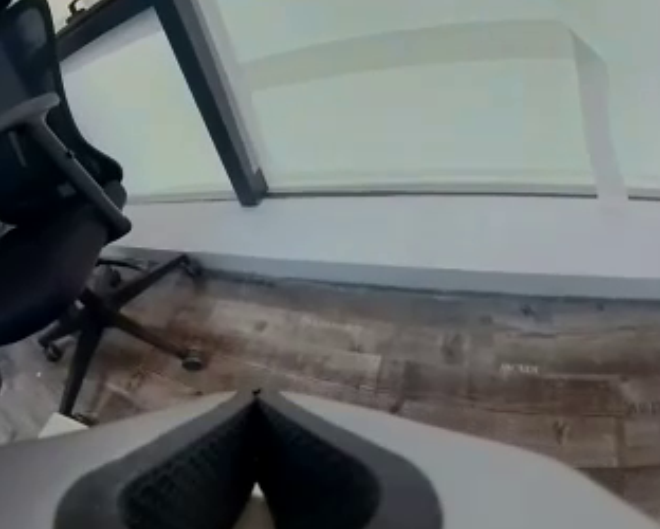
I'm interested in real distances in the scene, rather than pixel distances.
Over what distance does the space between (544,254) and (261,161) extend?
37.53 inches

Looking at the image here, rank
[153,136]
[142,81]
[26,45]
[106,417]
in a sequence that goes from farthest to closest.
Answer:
[153,136] → [142,81] → [106,417] → [26,45]

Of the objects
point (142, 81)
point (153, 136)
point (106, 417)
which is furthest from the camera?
point (153, 136)

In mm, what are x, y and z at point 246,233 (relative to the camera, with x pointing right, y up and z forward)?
(-282, 104, 1054)

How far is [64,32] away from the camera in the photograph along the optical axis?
2.404ft

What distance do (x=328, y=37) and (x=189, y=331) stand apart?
0.956 m

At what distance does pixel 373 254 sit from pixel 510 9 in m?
0.720

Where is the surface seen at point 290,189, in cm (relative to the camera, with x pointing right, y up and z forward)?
(-14.2, 28.3, 117.4)

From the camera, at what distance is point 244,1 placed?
0.701 meters

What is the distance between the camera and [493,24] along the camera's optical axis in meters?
0.653

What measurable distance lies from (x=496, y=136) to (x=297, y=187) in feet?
2.241

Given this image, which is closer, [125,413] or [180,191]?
[125,413]

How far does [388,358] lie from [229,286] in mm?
549

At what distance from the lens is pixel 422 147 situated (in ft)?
3.134

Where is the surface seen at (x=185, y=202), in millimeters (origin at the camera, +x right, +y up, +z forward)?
(-638, 276, 1293)

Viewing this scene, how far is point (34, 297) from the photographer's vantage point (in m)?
0.439

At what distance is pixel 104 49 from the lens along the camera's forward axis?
82.5 cm

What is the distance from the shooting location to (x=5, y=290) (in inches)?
18.55

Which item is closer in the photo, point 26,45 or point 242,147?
point 26,45

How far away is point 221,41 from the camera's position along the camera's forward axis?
0.801 m

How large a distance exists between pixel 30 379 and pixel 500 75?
1.813m

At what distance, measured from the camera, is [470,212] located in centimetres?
93.9

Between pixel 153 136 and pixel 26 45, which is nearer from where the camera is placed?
pixel 26 45
